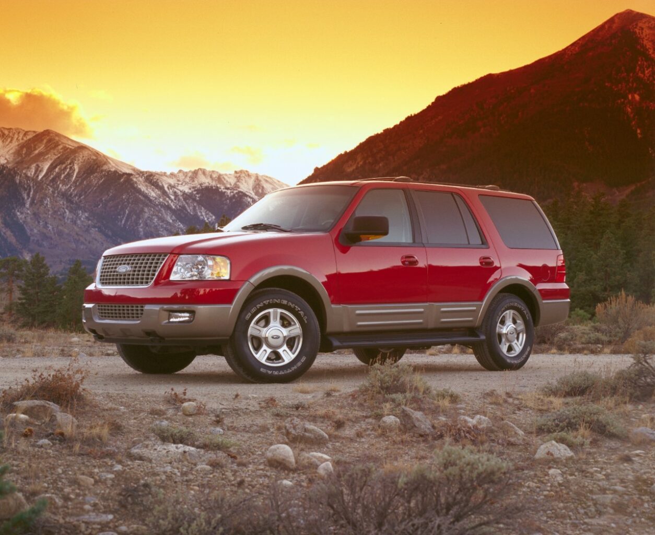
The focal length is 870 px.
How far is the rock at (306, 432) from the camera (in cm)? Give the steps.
Edges: (284, 431), (328, 435)
Actual size ≈ 31.5 cm
Apparent size = √((328 − 284)² + (435 − 431)²) = 44 px
Distance = focal length × actual size ÷ apparent size = 870 × 31.5 ÷ 44 = 622.8 cm
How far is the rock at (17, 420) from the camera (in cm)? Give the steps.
Edges: (4, 419), (29, 420)
Actual size ≈ 16.5 cm
Apparent size = √((29 − 4)² + (420 − 419)²) = 25 px
Distance = focal length × actual size ÷ apparent size = 870 × 16.5 ÷ 25 = 574.2 cm
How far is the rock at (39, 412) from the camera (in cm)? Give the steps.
Edges: (13, 410), (61, 410)
Actual size ≈ 33.8 cm
Apparent size = 61 − 13 = 48 px
Distance = focal length × actual size ÷ apparent size = 870 × 33.8 ÷ 48 = 612.6 cm
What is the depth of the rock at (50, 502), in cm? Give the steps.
Edges: (39, 495), (60, 506)
Actual size ≈ 12.6 cm
Apparent size = √((60 − 39)² + (506 − 495)²) = 24 px
Distance = focal length × actual size ÷ apparent size = 870 × 12.6 ÷ 24 = 456.8 cm
